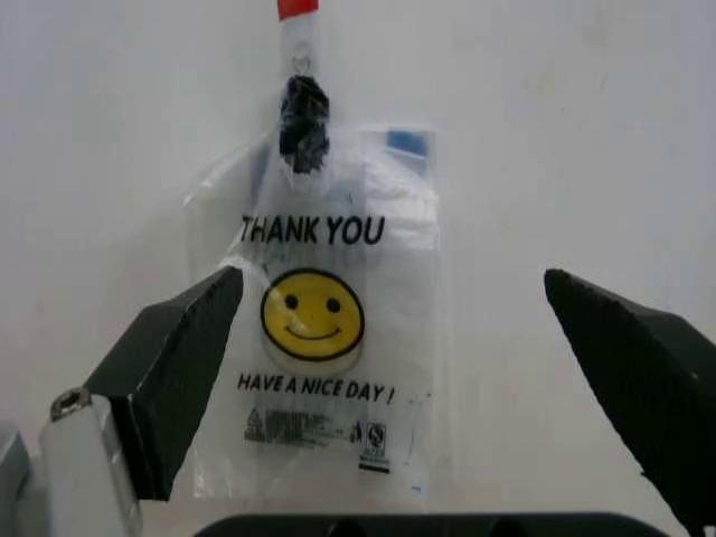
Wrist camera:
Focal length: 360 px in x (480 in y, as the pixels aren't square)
If I drew a straight line from the point at (544, 176) to the point at (484, 86), how long would it be, in cm? Answer in JSON. -> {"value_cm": 10}
what is distance of the point at (258, 404) to the camera
Answer in cm. Answer in JSON. -> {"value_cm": 45}
i need the depth for the point at (544, 176)
Answer in cm. Answer in JSON. -> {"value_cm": 40}
how far away is the point at (463, 468) from the camera in this shot
Answer in cm. Answer in JSON. -> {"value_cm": 45}
